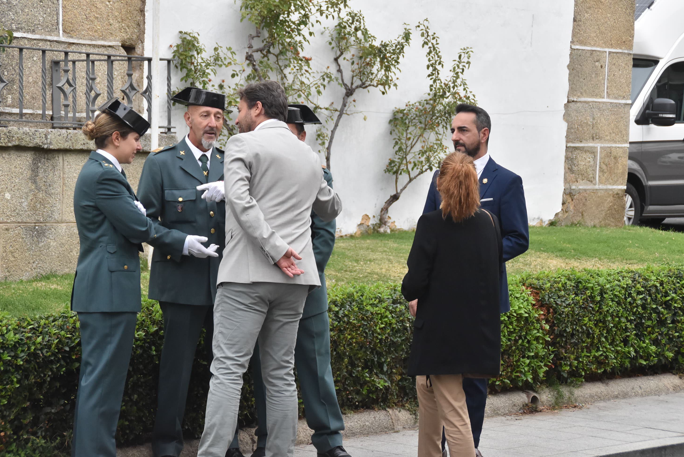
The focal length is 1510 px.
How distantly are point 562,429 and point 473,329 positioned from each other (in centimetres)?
303

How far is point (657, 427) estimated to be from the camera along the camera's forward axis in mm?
10185

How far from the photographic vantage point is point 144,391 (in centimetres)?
818

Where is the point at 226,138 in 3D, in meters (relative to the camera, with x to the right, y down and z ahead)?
(-1.40, -1.09, 18.29)

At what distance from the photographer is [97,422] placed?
7.10 metres

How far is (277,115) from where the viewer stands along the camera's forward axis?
24.5 ft

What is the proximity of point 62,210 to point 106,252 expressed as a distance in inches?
252

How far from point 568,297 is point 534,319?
1.79ft

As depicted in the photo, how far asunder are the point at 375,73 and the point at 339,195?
1695 millimetres

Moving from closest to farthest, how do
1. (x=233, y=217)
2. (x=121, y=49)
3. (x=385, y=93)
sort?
(x=233, y=217) → (x=121, y=49) → (x=385, y=93)

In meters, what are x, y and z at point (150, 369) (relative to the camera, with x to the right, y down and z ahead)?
(-1.04, 0.77, 8.24)

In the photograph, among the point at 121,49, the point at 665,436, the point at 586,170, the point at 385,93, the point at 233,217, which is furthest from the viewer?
the point at 586,170

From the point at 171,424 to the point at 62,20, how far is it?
811cm

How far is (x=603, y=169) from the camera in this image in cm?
2384

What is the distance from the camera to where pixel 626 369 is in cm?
1240

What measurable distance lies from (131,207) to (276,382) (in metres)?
1.09

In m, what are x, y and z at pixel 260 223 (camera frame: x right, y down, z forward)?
(-0.37, -0.02, 6.87)

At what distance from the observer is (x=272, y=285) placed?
7.07m

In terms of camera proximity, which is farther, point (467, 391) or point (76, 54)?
point (76, 54)

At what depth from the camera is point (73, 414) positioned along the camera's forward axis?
776 cm

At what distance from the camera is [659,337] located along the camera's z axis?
485 inches

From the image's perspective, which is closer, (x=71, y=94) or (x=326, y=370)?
(x=326, y=370)

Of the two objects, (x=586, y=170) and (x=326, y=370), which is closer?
(x=326, y=370)
